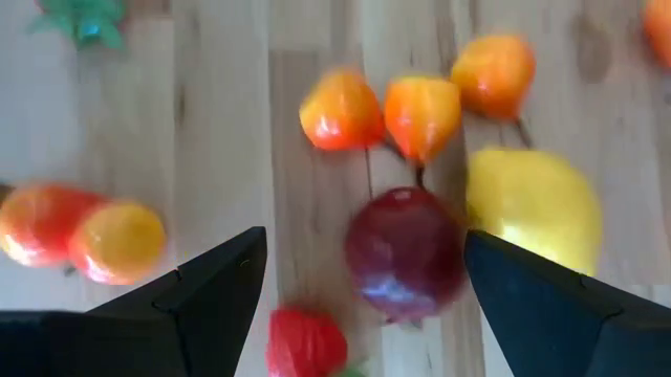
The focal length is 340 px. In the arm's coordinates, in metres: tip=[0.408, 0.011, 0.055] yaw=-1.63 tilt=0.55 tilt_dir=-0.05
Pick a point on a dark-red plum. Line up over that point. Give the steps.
Dark-red plum: pixel (407, 251)
Spot straight below the gripper: (367, 250)
Gap right in the image ~ 0.013 m
Gap up in the image ~ 0.000 m
Image right, in the arm's axes = (cos(yaw), sin(yaw)) = (cos(-1.63), sin(-1.63)) = (-0.059, -0.998)
Image up, in the arm's axes = (-sin(yaw), cos(yaw)) = (0.998, -0.059)
Move = gap right * image right + gap up * image up = 0.013 * (-0.059, -0.998) + 0.000 * (0.998, -0.059) = (-0.001, -0.013) m
New position = tip + move = (0.408, 0.011) + (-0.001, -0.013) = (0.407, -0.002) m
Length of the move = sqrt((-0.001)**2 + (-0.013)**2) = 0.013 m
Lined up before moving (within 0.02 m)? 0.013 < 0.02, so yes
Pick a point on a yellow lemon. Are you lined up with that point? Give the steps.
Yellow lemon: pixel (535, 209)
Spot straight below the gripper: (367, 250)
Gap right in the image ~ 0.057 m
Gap up in the image ~ 0.013 m
Image right, in the arm's axes = (cos(yaw), sin(yaw)) = (cos(-1.63), sin(-1.63)) = (-0.059, -0.998)
Image up, in the arm's axes = (-sin(yaw), cos(yaw)) = (0.998, -0.059)
Move = gap right * image right + gap up * image up = 0.057 * (-0.059, -0.998) + 0.013 * (0.998, -0.059) = (0.010, -0.058) m
New position = tip + move = (0.408, 0.011) + (0.010, -0.058) = (0.418, -0.047) m
Length of the move = sqrt(0.010**2 + (-0.058)**2) = 0.059 m
Lined up (within 0.02 m)? 0.059 >= 0.02, so no
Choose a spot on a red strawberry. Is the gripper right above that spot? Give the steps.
Red strawberry: pixel (306, 340)
Spot straight below the gripper: (367, 250)
Gap right in the image ~ -0.022 m
Gap up in the image ~ -0.033 m
Image right, in the arm's axes = (cos(yaw), sin(yaw)) = (cos(-1.63), sin(-1.63)) = (-0.059, -0.998)
Image up, in the arm's axes = (-sin(yaw), cos(yaw)) = (0.998, -0.059)
Move = gap right * image right + gap up * image up = -0.022 * (-0.059, -0.998) + (-0.033) * (0.998, -0.059) = (-0.032, 0.024) m
New position = tip + move = (0.408, 0.011) + (-0.032, 0.024) = (0.376, 0.035) m
Length of the move = sqrt((-0.032)**2 + 0.024**2) = 0.040 m
Lined up (within 0.02 m)? 0.040 >= 0.02, so no
